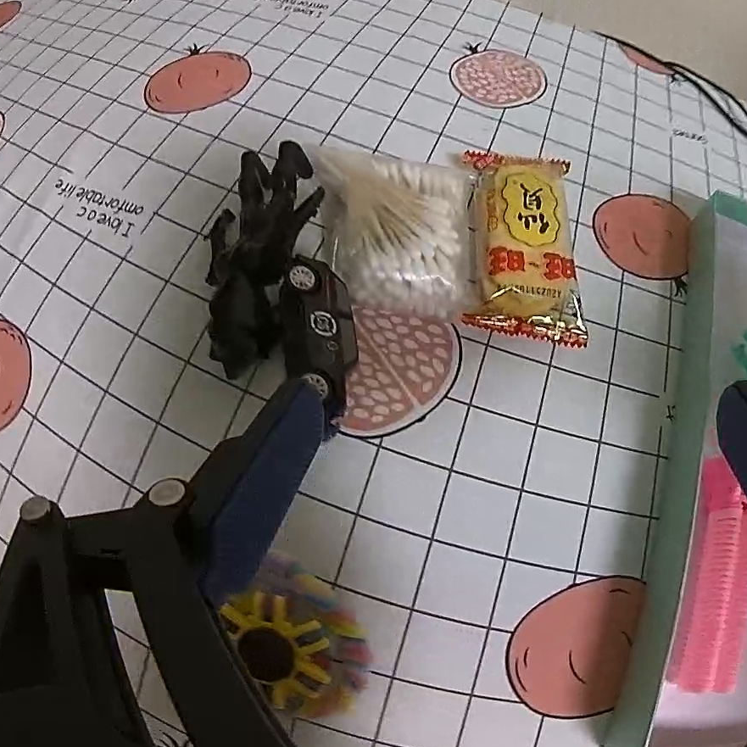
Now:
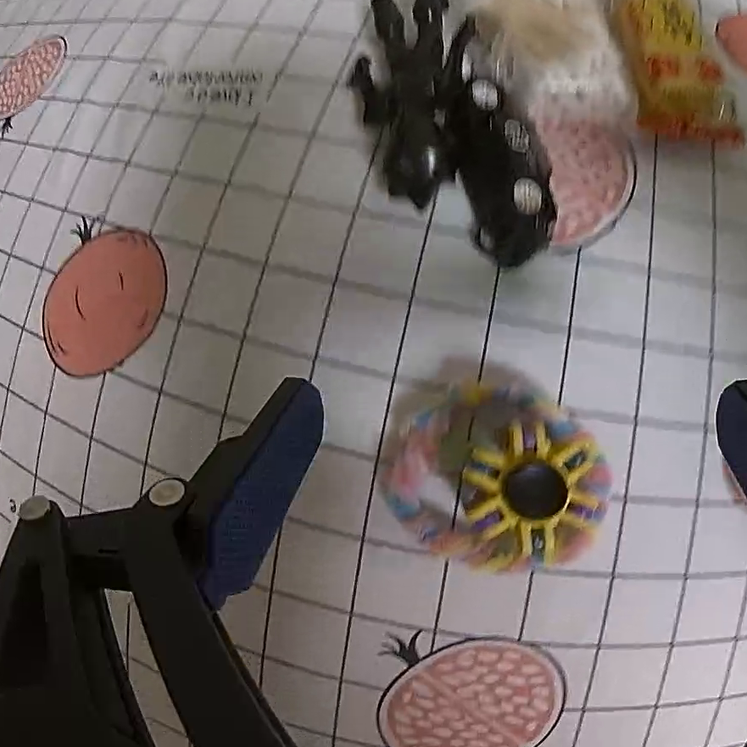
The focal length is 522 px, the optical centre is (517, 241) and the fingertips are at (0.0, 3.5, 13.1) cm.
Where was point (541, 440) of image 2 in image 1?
[278, 612]
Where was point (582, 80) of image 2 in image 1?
[412, 269]
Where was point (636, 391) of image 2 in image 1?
[416, 583]
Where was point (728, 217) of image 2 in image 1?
[554, 421]
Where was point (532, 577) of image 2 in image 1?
[295, 722]
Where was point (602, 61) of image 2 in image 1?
[436, 251]
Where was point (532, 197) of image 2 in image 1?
[317, 389]
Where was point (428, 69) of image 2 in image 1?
[266, 242]
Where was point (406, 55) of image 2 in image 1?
[256, 219]
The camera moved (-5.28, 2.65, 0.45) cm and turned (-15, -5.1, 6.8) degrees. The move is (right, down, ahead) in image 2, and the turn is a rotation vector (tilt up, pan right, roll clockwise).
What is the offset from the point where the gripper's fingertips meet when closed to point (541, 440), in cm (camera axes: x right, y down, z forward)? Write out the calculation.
Same point in image 1: (278, 612)
Lens distortion: too large to triangulate
Depth by eye ~ 13.4 cm
Right of the camera ~ 0.6 cm
Down from the camera ~ 5.4 cm
From the fingertips = (right, down, depth) - fingertips = (0.6, 5.4, 13.4) - (0.0, 3.5, 13.1) = (0.6, 1.9, 0.3) cm
Would closing now pinch that exact spot? no
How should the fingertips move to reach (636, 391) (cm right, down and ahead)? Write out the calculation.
Same point in image 1: (416, 583)
Lens distortion: too large to triangulate
Depth by eye ~ 18.3 cm
Right of the camera ~ 4.4 cm
Down from the camera ~ 5.5 cm
From the fingertips = (right, down, depth) - fingertips = (4.4, 5.5, 18.3) - (0.0, 3.5, 13.1) = (4.4, 2.0, 5.2) cm
Would closing now pinch that exact spot? no
